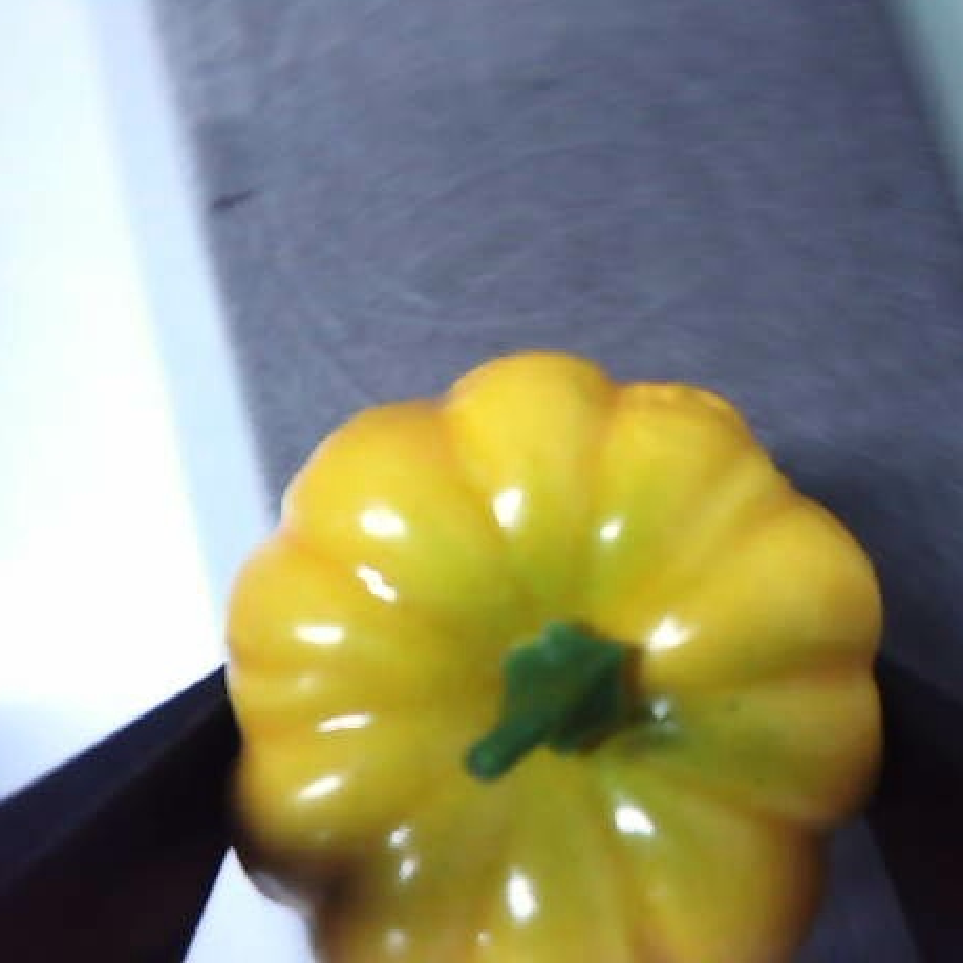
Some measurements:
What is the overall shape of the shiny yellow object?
Round with ribbed lobes
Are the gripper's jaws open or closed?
Open, around an object
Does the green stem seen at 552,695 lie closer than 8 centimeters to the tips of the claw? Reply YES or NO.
YES.
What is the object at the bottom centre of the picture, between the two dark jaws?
It is a yellow pumpkin, which looks like a shiny toy or decoration.
